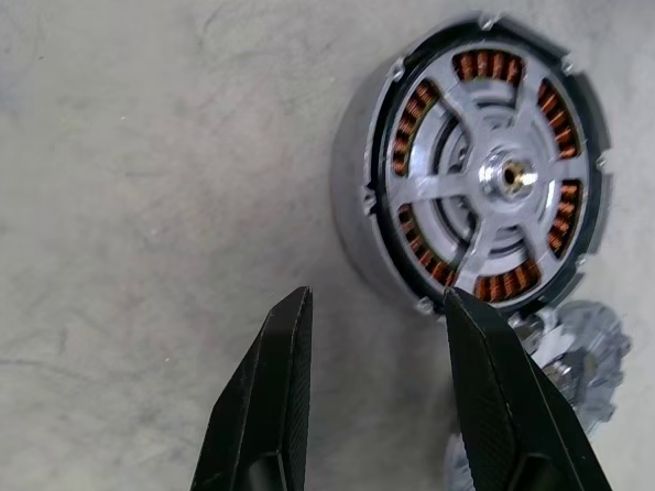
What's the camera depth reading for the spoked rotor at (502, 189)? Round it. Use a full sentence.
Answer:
Along the camera's viewing axis, the spoked rotor at (502, 189) is 13 centimetres out.
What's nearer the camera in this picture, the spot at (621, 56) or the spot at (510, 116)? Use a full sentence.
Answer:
The spot at (621, 56) and the spot at (510, 116) differ in depth, and the closer of them is the spot at (510, 116).
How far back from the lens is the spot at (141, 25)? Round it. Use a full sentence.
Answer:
The estimated depth of the spot at (141, 25) from the camera is 11 centimetres.
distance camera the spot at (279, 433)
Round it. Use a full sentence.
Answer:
The distance between the lens and the spot at (279, 433) is 6 centimetres.
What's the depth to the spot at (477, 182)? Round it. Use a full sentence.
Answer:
The estimated depth of the spot at (477, 182) from the camera is 13 centimetres.
